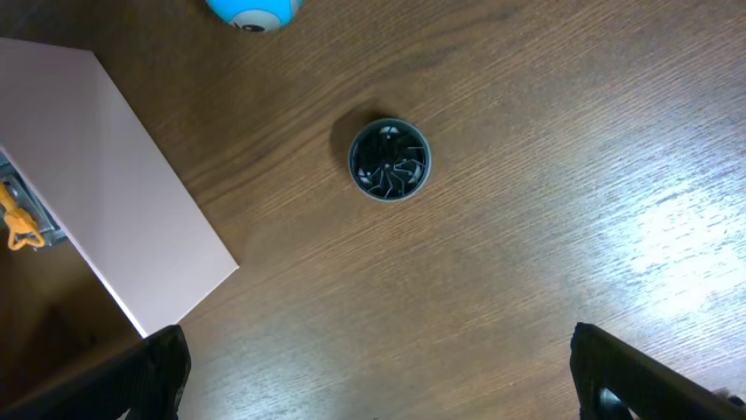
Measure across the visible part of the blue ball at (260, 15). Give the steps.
Actual size ≈ 4.1 cm
Opposite edges: (218, 15), (294, 15)
Size in the image = 294 - 218 = 76 px
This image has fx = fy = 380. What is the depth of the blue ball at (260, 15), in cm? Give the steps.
Distance = focal length * actual size / size in the image = 380 * 4.1 / 76 = 20.5 cm
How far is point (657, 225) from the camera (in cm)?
24.8
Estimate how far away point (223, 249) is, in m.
0.296
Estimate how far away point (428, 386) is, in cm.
30.8
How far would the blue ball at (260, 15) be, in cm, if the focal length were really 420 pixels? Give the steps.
Distance = focal length * actual size / size in the image = 420 * 4.1 / 76 = 22.7 cm
